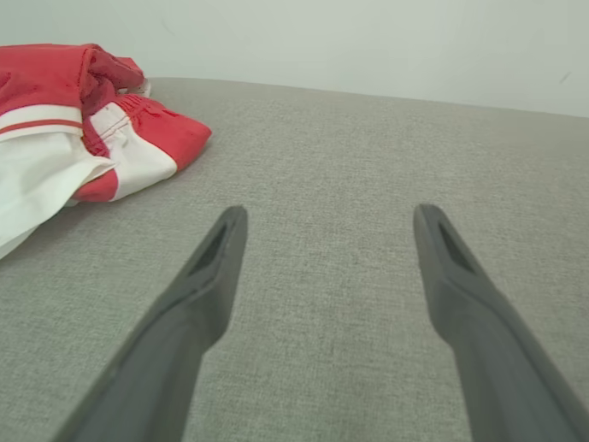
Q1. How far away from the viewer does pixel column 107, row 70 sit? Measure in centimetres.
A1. The depth is 33.2 cm.

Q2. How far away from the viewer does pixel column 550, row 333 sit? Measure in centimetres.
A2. The depth is 19.3 cm.

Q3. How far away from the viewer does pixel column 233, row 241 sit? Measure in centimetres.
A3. The depth is 9.6 cm.

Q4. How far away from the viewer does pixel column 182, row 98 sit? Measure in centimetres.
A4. The depth is 42.6 cm.

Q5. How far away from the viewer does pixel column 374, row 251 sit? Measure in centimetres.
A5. The depth is 23.4 cm.

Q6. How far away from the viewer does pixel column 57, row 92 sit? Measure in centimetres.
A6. The depth is 26.3 cm.

